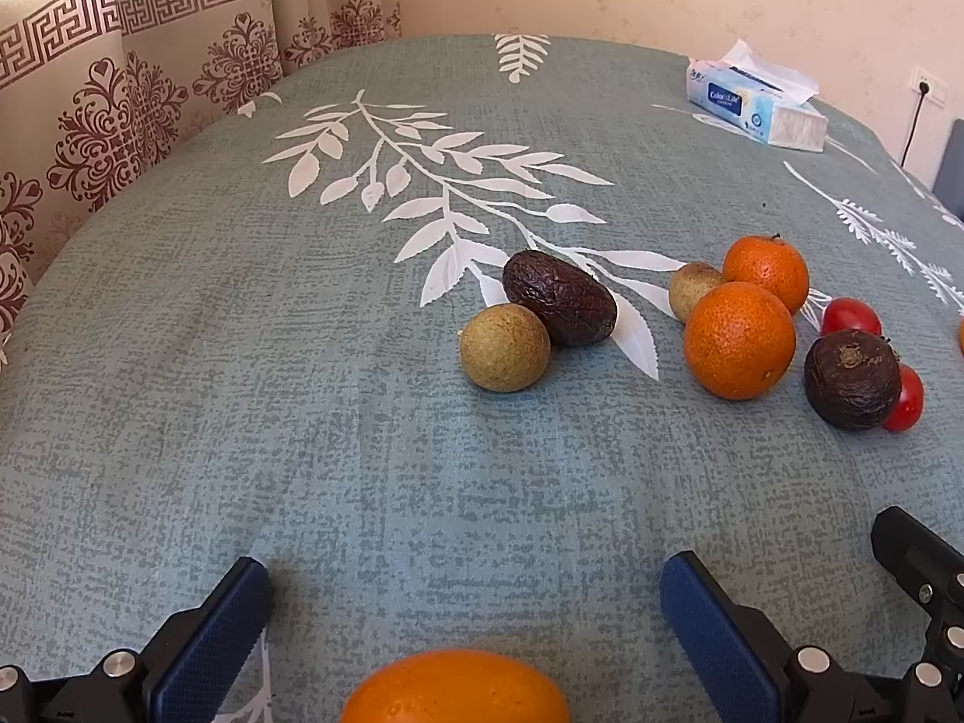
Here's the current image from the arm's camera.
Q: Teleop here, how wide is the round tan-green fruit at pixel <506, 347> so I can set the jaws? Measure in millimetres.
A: 26 millimetres or so.
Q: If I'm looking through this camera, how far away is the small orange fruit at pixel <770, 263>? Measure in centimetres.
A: I'd estimate 15.1 centimetres.
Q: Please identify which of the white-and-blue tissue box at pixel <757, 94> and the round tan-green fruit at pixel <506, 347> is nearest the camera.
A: The round tan-green fruit is the nearer one.
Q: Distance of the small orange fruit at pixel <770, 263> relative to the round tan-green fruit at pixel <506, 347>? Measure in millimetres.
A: Approximately 116 millimetres.
